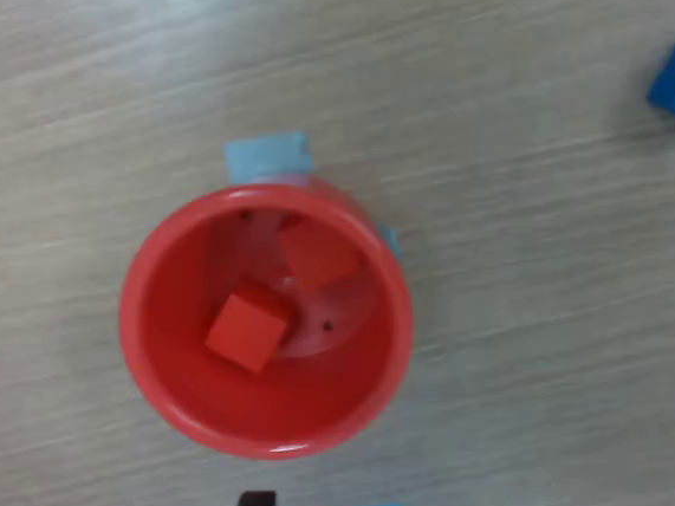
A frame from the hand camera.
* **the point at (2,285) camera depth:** 31 cm
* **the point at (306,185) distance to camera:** 26 cm
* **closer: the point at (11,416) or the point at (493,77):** The point at (493,77)
